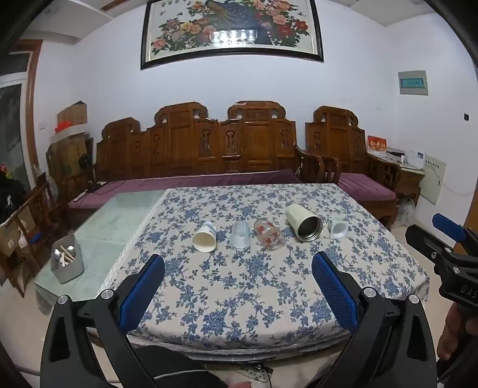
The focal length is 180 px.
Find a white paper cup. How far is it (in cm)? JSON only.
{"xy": [205, 237], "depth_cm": 51.1}
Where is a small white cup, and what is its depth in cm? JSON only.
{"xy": [337, 226], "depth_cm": 53.7}
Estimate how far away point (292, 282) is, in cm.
40.7
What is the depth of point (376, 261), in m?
0.42
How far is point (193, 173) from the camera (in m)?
1.62
